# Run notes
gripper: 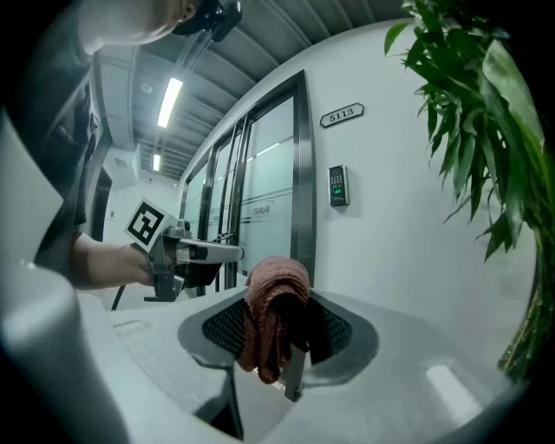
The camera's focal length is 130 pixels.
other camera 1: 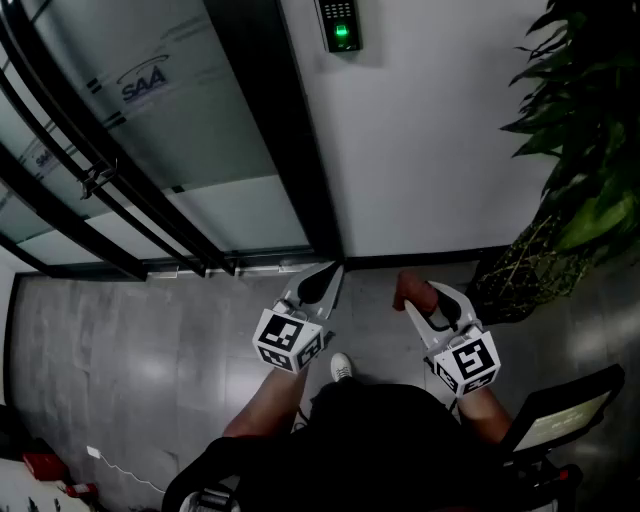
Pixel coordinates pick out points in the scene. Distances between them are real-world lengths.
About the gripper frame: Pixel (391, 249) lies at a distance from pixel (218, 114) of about 3182 mm.
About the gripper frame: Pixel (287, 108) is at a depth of 976 mm.
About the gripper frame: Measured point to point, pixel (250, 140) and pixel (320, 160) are 1027 mm apart.
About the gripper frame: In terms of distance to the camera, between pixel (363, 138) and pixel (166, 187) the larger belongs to pixel (166, 187).
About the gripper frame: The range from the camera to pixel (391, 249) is 396 mm.
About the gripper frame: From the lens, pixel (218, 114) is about 2015 mm away.
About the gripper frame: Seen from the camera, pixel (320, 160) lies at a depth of 649 mm.
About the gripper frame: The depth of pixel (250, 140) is 1307 mm.
